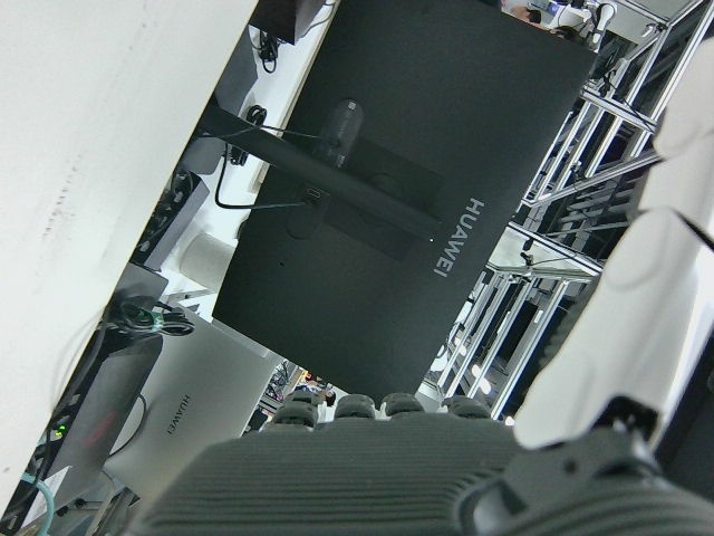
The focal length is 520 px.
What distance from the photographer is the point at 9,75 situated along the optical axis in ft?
0.912

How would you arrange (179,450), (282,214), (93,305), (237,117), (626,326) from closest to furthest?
1. (626,326)
2. (93,305)
3. (237,117)
4. (282,214)
5. (179,450)

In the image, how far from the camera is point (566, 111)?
0.623m

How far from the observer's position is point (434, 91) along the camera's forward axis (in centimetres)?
64.4

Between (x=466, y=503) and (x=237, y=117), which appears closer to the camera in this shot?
(x=466, y=503)

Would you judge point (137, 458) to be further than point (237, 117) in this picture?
Yes

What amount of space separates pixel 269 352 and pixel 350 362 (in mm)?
184

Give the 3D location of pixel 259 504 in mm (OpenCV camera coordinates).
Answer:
(-16, 37, 82)

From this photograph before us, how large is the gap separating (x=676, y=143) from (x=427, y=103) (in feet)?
1.942

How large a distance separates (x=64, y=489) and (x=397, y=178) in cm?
61.2

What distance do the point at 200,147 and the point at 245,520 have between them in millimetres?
655

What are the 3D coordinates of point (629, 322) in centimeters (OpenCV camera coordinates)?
(4.0, 0.7, 7.6)

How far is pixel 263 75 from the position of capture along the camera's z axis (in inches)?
31.21

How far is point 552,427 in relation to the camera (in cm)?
7.9

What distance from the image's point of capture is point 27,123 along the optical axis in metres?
0.305

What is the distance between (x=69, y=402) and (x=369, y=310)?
0.377 m

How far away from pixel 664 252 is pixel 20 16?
32.0 cm

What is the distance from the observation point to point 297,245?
706mm

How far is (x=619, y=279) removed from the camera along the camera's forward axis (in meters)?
0.080

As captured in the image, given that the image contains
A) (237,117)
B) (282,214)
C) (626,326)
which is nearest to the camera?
(626,326)

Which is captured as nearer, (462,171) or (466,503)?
(466,503)

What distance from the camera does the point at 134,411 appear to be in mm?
872

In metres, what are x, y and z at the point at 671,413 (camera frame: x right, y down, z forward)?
(0.046, 0.021, 0.076)
